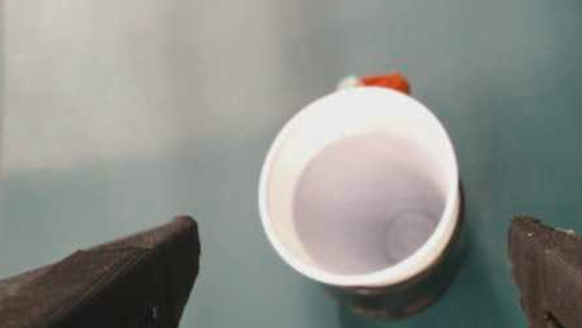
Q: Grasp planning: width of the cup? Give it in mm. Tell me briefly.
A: 76 mm
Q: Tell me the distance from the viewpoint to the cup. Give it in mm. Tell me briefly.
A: About 368 mm from the camera.
